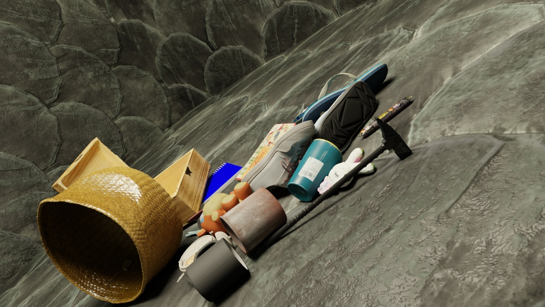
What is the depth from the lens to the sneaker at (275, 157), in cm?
89.4
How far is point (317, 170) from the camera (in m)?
0.785
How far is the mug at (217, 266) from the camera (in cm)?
73.5
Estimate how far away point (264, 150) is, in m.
1.029
